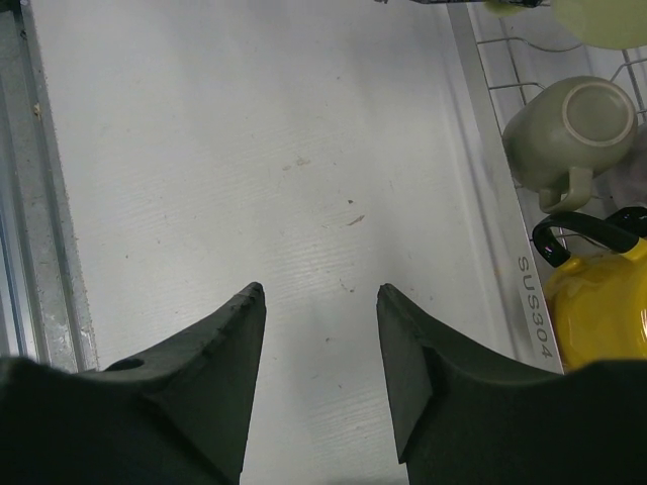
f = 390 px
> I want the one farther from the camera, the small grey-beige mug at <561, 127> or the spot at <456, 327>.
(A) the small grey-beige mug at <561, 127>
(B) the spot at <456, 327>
B
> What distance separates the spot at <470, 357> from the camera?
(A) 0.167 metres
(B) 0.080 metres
B
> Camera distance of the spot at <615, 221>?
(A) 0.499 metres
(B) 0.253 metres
B
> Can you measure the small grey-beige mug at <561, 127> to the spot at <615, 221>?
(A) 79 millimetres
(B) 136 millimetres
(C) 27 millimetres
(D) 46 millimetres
A
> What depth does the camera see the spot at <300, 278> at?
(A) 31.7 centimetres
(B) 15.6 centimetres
A
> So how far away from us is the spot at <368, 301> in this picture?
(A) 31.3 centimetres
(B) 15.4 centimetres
A
